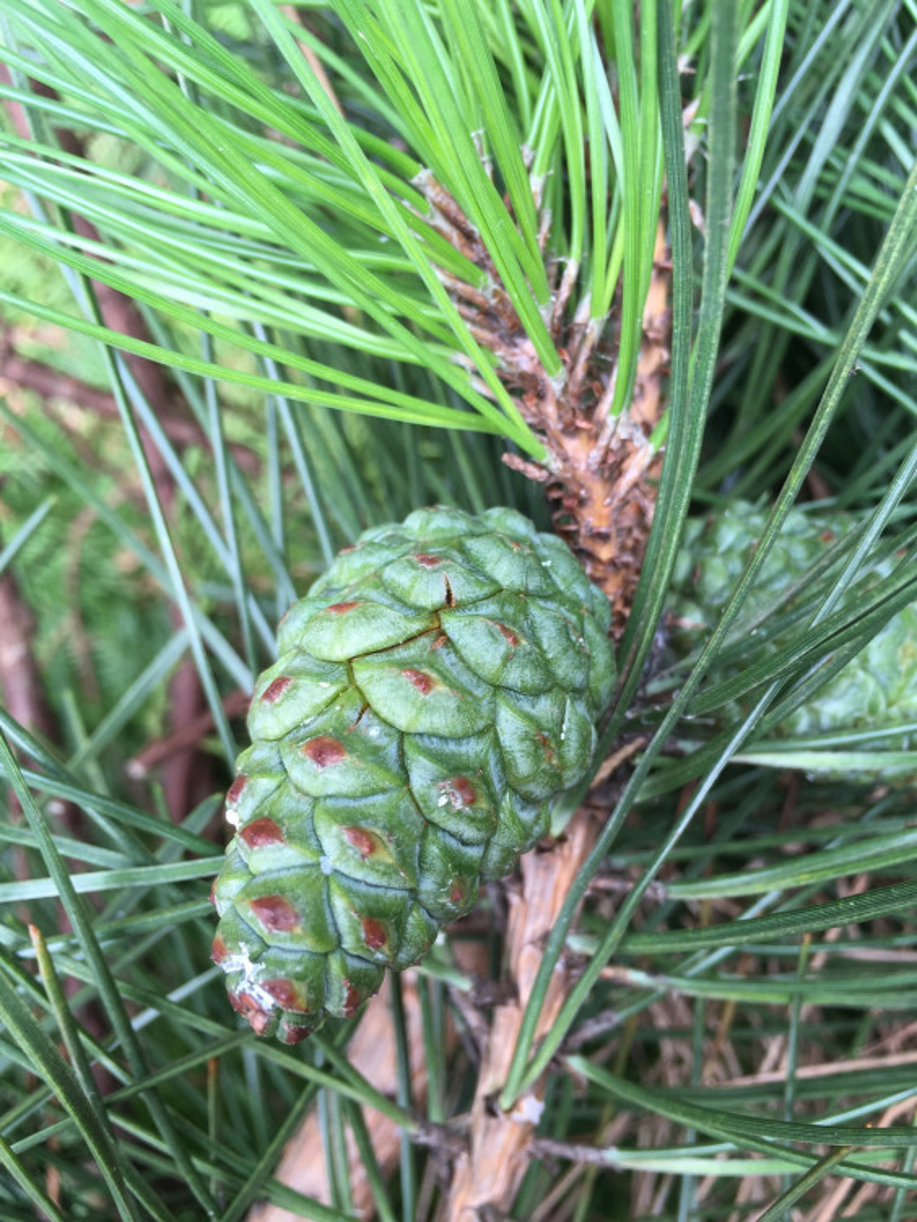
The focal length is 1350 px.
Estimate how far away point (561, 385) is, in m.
0.227
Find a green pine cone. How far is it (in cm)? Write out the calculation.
Location: (404, 753)
Endpoints: (252, 1026), (530, 524)
Apparent size = √((530 − 252)² + (1026 − 524)²) = 574 px
Physical size ≈ 8.5 cm
Depth = focal length × physical size / apparent size = 1350 × 8.5 / 574 = 20.0 cm
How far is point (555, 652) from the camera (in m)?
0.209
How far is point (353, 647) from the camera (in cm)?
20.1
